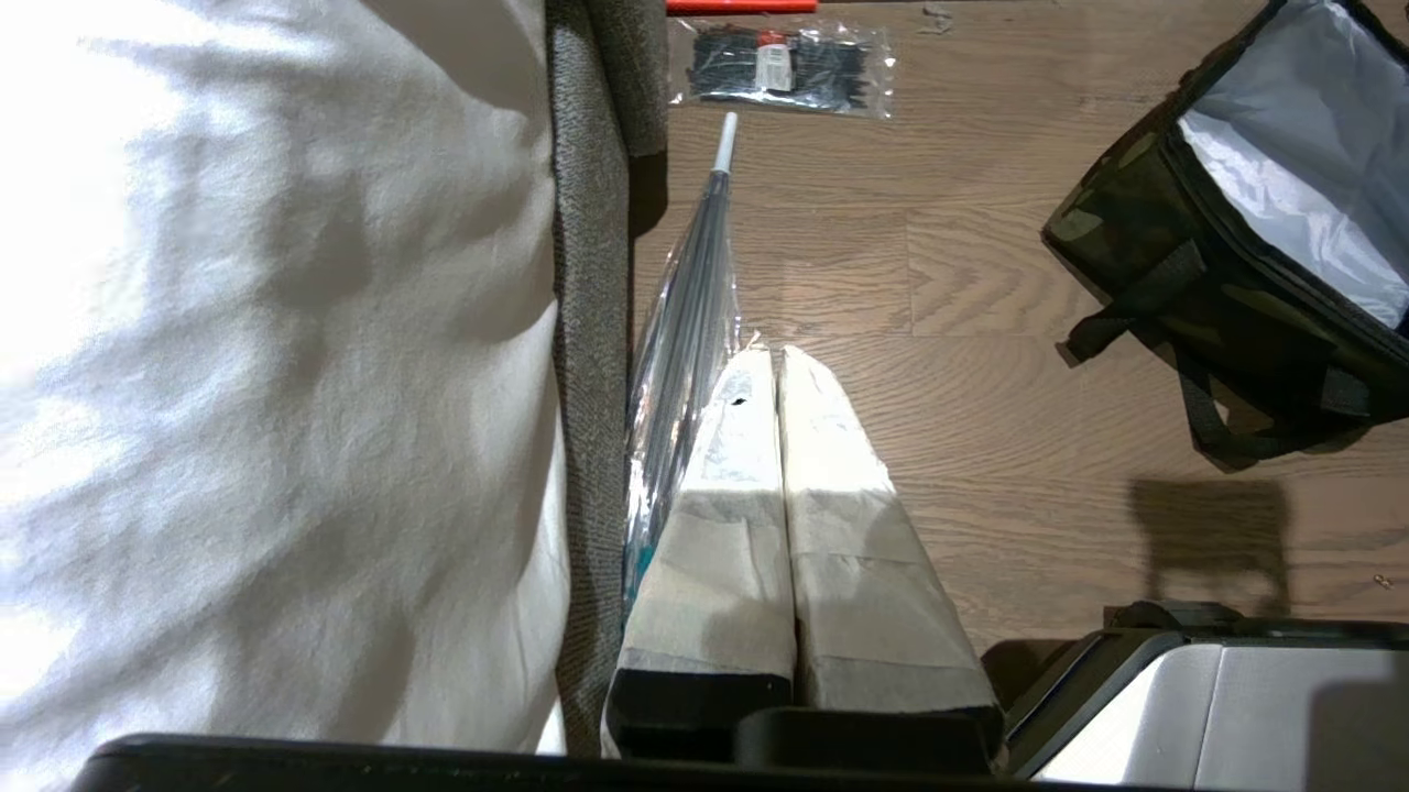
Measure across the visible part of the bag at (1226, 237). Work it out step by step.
Real span ≈ 32.9 cm
Edge pixels: (1226, 42), (1226, 458)
Span in the image = 458 - 42 = 416 px
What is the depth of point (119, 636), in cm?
11.5
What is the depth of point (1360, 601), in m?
0.574
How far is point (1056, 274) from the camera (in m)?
0.628
